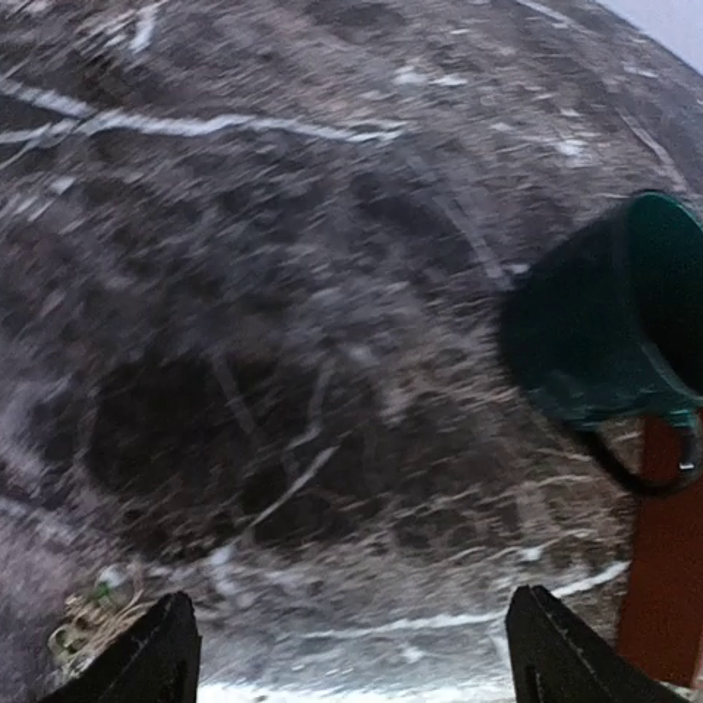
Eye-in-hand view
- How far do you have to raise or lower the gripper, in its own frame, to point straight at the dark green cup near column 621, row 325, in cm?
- up 3.4 centimetres
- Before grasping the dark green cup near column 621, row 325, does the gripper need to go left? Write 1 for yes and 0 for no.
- 0
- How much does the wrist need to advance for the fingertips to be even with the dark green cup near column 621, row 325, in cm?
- ~8.0 centimetres
